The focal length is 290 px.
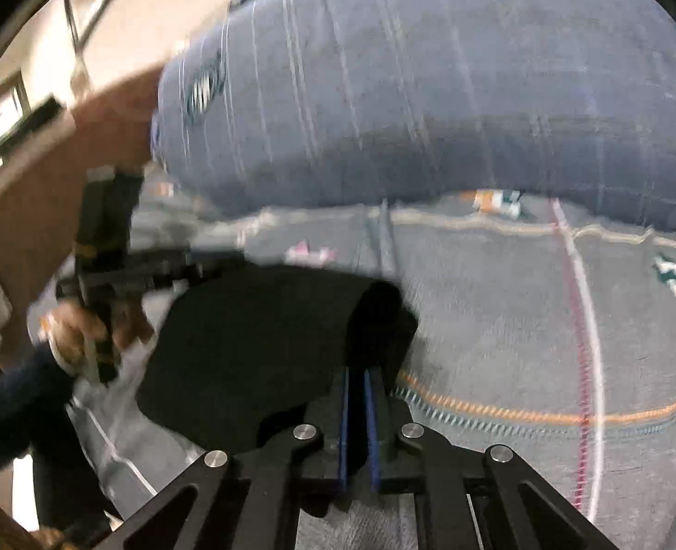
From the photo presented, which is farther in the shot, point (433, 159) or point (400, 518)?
point (433, 159)

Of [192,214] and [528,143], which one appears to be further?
[192,214]

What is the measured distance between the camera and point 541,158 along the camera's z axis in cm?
26.1

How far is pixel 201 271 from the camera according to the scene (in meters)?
0.212

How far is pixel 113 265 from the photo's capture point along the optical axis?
0.566ft

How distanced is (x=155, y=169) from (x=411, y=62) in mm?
664

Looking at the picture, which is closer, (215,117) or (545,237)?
(545,237)

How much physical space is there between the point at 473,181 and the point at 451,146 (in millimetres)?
54

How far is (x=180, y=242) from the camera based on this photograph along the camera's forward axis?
1.627 feet

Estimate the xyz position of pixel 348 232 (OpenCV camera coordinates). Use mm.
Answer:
(12, -49, 327)

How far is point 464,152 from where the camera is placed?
311 millimetres

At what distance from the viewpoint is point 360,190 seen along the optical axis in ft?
1.352

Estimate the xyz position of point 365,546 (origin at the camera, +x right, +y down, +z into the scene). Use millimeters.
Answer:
(12, 135, 94)

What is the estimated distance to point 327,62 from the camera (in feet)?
1.088

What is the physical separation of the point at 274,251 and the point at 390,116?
0.233m

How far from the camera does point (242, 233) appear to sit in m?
0.449

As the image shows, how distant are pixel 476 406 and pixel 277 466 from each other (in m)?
0.122
